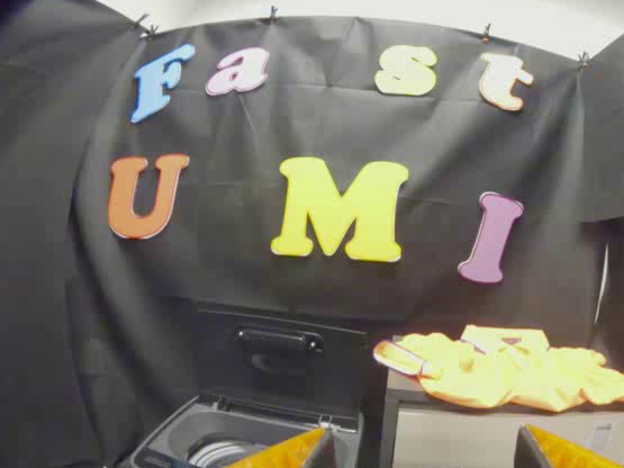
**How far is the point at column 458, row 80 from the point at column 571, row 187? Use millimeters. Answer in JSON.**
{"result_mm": 528}

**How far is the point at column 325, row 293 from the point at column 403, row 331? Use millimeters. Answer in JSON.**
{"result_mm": 245}

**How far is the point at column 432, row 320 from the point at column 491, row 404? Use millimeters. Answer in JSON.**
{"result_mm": 630}

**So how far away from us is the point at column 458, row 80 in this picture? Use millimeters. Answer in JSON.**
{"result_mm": 991}

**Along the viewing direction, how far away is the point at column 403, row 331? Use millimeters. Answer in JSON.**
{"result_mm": 932}

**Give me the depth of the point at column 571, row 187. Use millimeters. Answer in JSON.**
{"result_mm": 871}

